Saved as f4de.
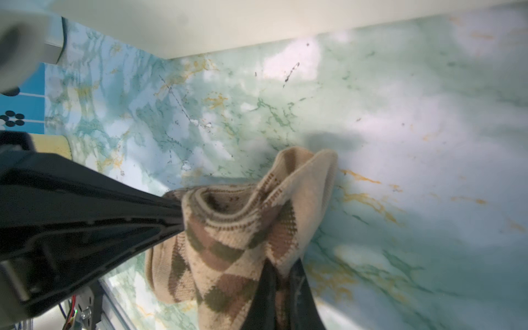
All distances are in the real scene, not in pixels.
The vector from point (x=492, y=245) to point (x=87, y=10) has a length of 21.5 centimetres.
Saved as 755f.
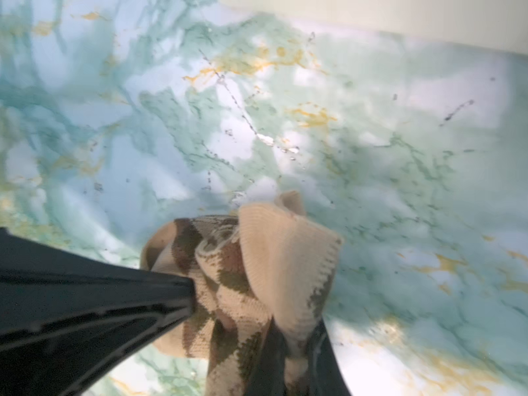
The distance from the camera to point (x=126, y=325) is 10.1 centimetres.
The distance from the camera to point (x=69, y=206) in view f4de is 8.8 centimetres.
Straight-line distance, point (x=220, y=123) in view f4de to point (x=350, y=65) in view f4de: 9.3 centimetres.
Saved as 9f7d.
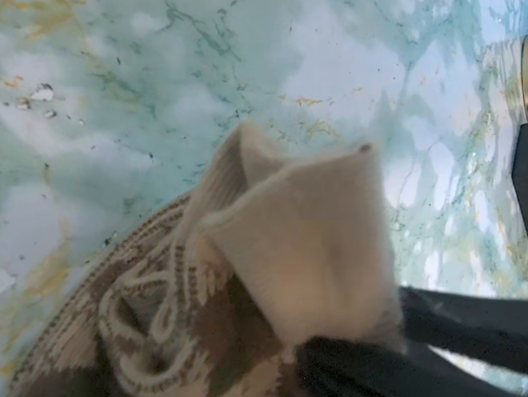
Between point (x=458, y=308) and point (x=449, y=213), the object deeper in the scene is point (x=449, y=213).
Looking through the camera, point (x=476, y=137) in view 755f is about 8.2 centimetres away.
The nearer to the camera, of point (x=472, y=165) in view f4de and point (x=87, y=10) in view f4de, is point (x=472, y=165) in view f4de.
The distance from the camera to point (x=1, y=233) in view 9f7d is 9.1 centimetres.
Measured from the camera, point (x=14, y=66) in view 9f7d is 9.6 centimetres away.
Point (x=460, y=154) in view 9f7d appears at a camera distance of 33.2 centimetres.
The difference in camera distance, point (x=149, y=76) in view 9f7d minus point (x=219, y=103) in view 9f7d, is -2.2 centimetres.
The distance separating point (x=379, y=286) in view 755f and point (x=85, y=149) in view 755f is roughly 22.1 centimetres.
